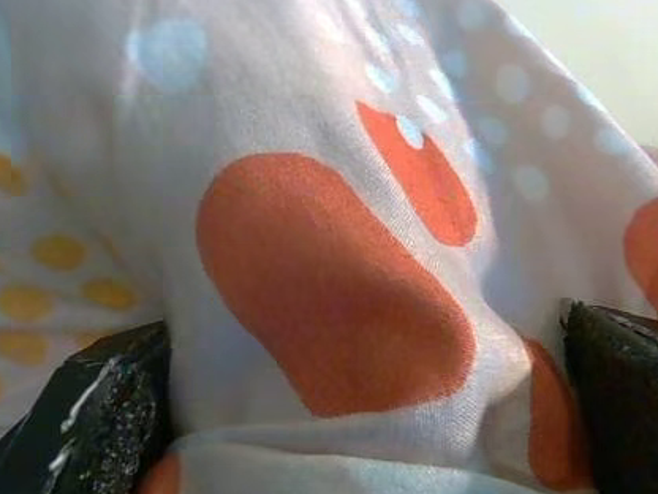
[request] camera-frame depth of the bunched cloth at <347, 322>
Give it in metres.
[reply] That's 0.085 m.
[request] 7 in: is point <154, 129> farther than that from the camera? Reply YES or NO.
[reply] NO.
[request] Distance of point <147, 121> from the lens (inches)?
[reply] Maybe 3.7 in.
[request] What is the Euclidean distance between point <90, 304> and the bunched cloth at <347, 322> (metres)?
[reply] roughly 0.050 m
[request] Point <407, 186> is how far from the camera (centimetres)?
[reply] That's 8.7 cm.
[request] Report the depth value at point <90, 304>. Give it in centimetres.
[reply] It's about 10.9 cm away.
